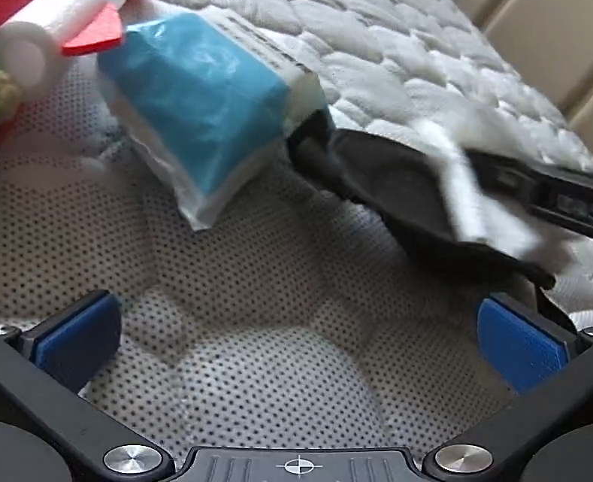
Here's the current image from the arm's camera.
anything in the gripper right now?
No, the jaws are wide open with nothing between the blue pads.
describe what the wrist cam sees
An open gripper with blue pads is over a quilted, dotted white surface, with a blue and white plastic-wrapped package, a black item with a blurry white thing by it, and some red and white objects at the upper left.
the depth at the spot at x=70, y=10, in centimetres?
about 17.0 cm
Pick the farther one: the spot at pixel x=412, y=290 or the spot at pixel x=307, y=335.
the spot at pixel x=412, y=290
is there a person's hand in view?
No, none visible.
